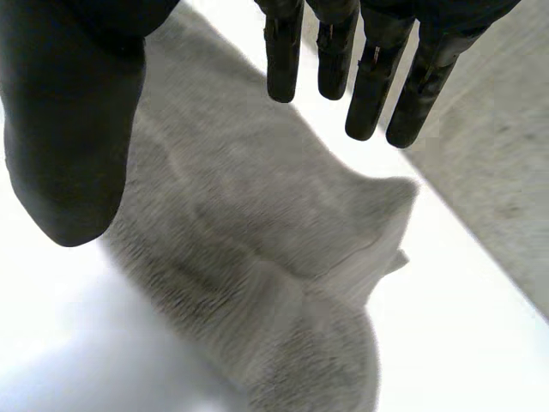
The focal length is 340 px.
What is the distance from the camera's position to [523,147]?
0.54 meters

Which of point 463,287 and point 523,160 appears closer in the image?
point 463,287

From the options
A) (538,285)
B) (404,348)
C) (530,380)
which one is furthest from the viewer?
(538,285)

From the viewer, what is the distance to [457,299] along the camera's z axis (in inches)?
15.68

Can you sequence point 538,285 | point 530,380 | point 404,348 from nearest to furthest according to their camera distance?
point 404,348 < point 530,380 < point 538,285

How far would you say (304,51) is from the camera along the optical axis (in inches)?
30.17

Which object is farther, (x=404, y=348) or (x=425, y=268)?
(x=425, y=268)

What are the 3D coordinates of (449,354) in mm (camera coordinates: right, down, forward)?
(167, 142, 315)

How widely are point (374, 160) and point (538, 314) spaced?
355mm

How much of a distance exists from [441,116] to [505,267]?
29.0cm

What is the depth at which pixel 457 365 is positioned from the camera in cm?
31.2

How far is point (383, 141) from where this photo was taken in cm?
66.1

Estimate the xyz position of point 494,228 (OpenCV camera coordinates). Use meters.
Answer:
(0.386, 0.044, 0.579)

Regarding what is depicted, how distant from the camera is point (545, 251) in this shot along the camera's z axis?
53.2 centimetres

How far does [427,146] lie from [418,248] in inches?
11.81

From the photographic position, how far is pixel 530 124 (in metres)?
0.54

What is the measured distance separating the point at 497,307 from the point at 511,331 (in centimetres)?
3.4

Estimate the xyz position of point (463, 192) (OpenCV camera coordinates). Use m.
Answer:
(0.349, -0.019, 0.610)

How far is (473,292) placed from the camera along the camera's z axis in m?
0.44

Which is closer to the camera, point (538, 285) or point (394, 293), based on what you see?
point (394, 293)

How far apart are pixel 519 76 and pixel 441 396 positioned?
0.52m

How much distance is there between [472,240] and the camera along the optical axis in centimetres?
58.1

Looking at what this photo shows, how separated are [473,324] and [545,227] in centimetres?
27.4
